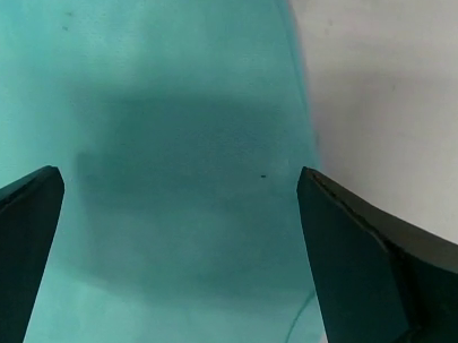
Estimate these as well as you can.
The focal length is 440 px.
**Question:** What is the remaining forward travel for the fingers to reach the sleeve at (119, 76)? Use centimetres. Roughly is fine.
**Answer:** 4

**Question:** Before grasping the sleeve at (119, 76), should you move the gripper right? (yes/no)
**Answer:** No.

